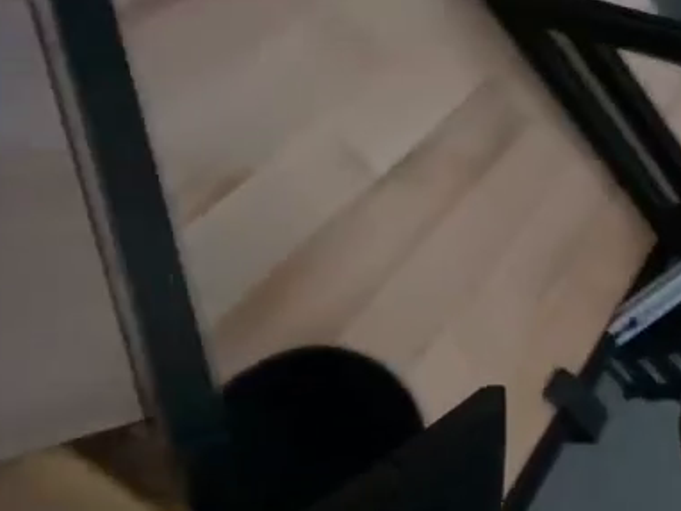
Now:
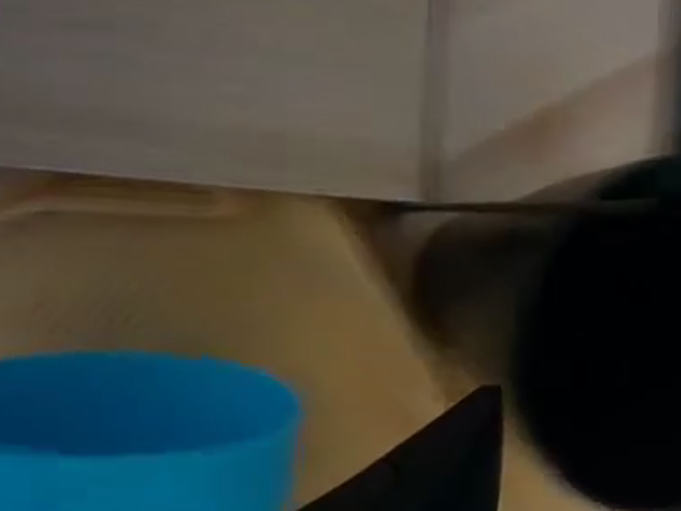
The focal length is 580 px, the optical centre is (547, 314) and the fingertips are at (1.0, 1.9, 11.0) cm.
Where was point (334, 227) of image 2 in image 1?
[73, 462]
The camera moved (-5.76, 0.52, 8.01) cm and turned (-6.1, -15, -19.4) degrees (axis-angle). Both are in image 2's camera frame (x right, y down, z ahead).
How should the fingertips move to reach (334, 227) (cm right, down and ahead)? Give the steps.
Same point in image 1: (73, 462)
Lens distortion: too large to triangulate
Depth ≈ 17.8 cm
Right of the camera = (x − centre x) × depth / focal length = (334 − 547) × 17.8 / 580 = -6.5 cm
Down from the camera = (y − centre y) × depth / focal length = (227 − 314) × 17.8 / 580 = -2.7 cm
Offset = (right, down, depth) − fingertips = (-6.5, -2.7, 17.8) − (1.0, 1.9, 11.0) = (-7.5, -4.6, 6.8) cm
Would the fingertips close on that exact spot? no
